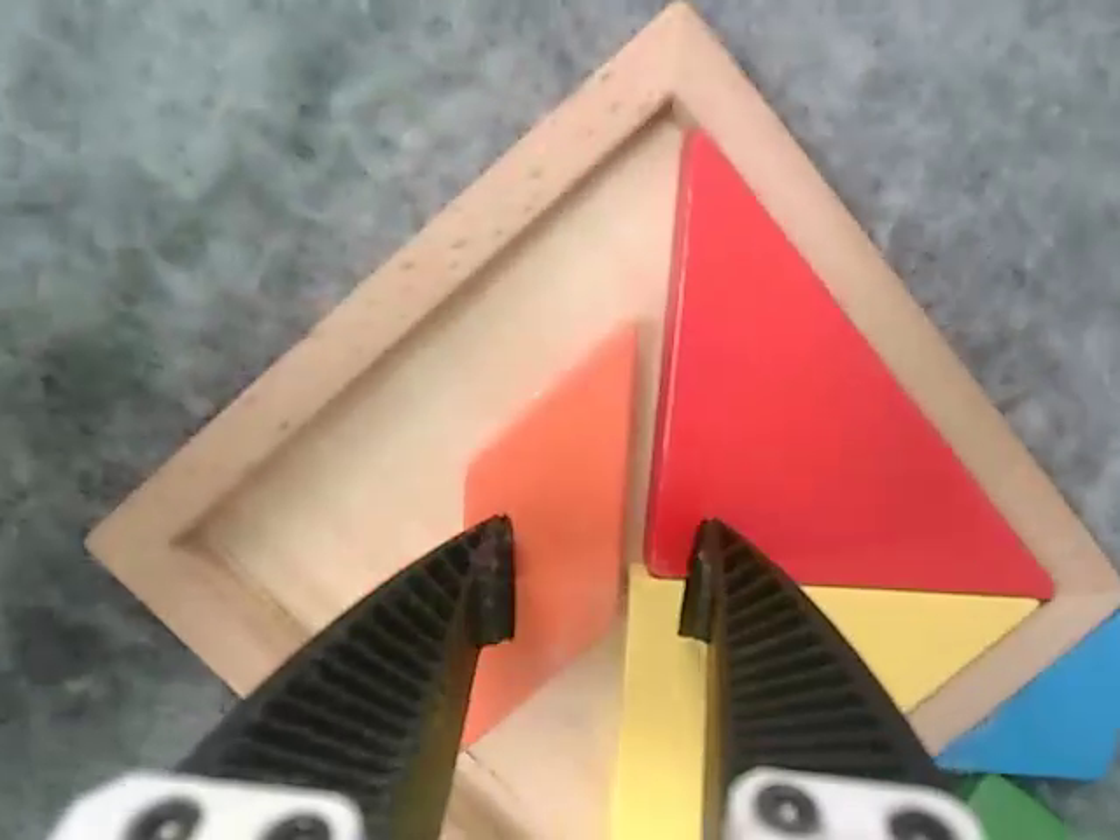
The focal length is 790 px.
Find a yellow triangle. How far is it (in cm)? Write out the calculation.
Position in the image: (916, 637)
Opposite edges: (915, 706), (921, 593)
Span in pixels = sqrt((921 - 915)^2 + (706 - 593)^2) = 113 px
Real span: about 2.0 cm
Distance = focal length * real span / span in pixels = 790 * 2.0 / 113 = 14.0 cm
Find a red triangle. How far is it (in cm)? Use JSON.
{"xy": [791, 438], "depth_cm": 12.8}
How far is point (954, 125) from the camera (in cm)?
12.7
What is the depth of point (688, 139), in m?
0.12
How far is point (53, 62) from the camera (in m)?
0.12
